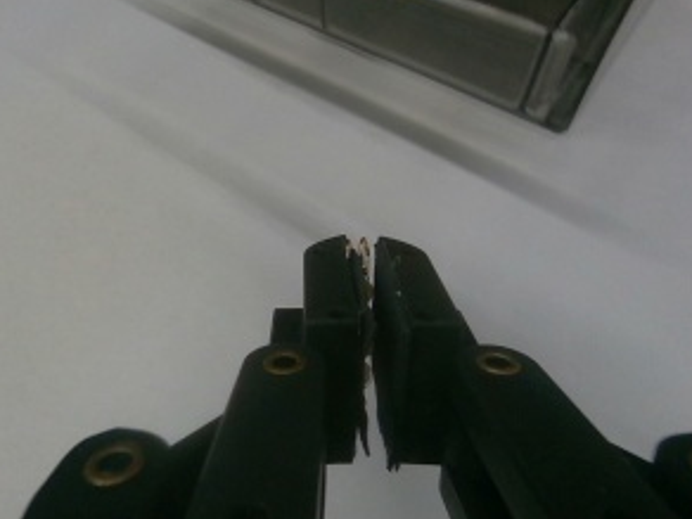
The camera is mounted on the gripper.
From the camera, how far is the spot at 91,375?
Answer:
It's roughly 0.188 metres from the lens.
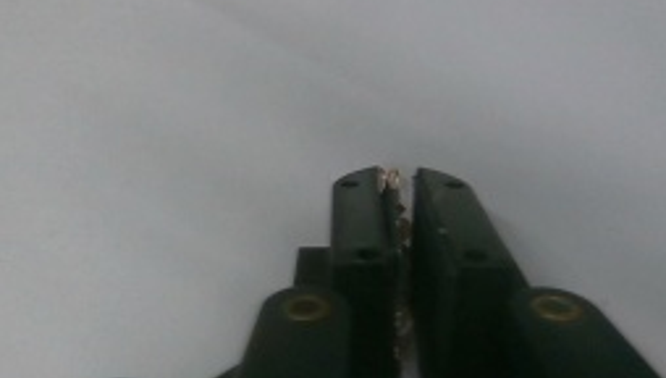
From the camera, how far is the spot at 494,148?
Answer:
It's roughly 0.125 metres from the lens.
